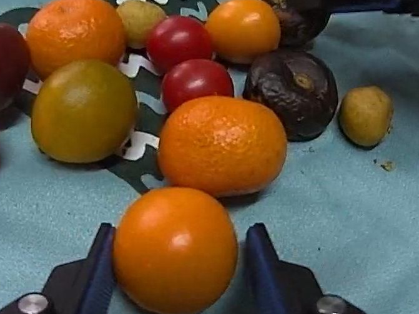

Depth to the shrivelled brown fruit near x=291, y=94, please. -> 157 millimetres
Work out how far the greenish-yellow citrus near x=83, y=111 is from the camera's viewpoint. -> 130 millimetres
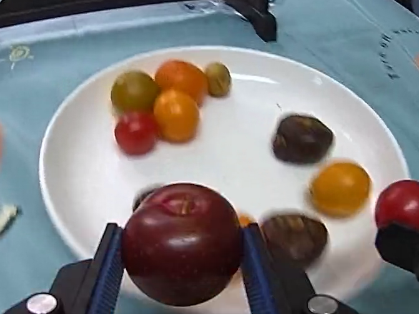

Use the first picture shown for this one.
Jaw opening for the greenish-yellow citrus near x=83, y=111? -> 39 millimetres
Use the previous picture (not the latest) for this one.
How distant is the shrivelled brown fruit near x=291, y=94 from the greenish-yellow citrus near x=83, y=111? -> 85 millimetres
